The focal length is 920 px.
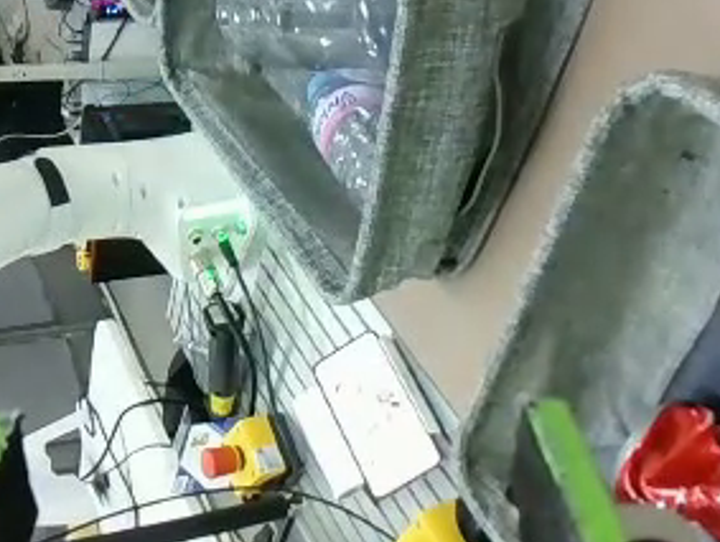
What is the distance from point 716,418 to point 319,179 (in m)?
0.296

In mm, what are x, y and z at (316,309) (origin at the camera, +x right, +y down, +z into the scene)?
(-44, 39, 944)

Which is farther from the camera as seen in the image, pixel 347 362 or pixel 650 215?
pixel 347 362

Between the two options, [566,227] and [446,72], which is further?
[446,72]

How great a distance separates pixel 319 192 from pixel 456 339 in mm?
124

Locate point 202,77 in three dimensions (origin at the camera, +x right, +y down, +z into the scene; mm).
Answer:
(-114, -140, 649)

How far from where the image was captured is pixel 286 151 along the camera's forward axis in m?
0.595

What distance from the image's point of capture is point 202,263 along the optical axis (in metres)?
1.049

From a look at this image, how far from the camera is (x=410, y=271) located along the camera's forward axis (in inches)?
19.67

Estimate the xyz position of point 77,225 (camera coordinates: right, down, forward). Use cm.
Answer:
(-30.7, -4.7, 97.1)

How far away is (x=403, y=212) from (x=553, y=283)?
0.355 ft

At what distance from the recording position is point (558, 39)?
1.428ft

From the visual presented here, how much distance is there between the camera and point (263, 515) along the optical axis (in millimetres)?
852

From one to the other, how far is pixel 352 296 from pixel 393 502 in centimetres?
40.8

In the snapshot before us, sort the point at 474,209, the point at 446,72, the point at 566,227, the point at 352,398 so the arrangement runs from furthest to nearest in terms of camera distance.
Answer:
1. the point at 352,398
2. the point at 474,209
3. the point at 446,72
4. the point at 566,227

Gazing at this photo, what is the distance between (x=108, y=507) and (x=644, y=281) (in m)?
1.103

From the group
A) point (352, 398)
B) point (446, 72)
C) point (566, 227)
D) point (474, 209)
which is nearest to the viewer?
point (566, 227)

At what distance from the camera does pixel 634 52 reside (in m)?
0.405

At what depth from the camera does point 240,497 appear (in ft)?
3.464

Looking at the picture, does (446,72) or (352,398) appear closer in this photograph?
(446,72)

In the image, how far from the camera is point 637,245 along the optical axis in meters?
0.388

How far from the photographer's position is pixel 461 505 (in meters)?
0.764

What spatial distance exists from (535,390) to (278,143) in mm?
265
